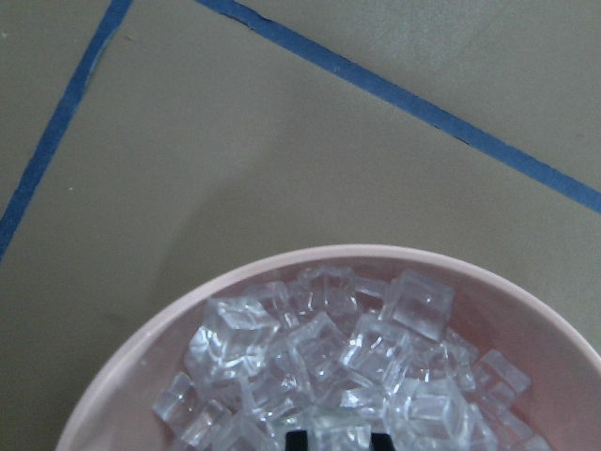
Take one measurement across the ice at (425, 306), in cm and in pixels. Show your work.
True size ≈ 2.6 cm
Endpoints: (389, 291), (449, 316)
Apparent size = sqrt((449 - 389)^2 + (316 - 291)^2) = 65 px
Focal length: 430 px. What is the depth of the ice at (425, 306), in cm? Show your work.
Depth = focal length * true size / apparent size = 430 * 2.6 / 65 = 17.2 cm
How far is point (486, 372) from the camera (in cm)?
18.9
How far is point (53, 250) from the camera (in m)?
0.229
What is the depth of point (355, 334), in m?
0.171
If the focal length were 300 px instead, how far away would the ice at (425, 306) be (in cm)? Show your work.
Depth = focal length * true size / apparent size = 300 * 2.6 / 65 = 12.0 cm
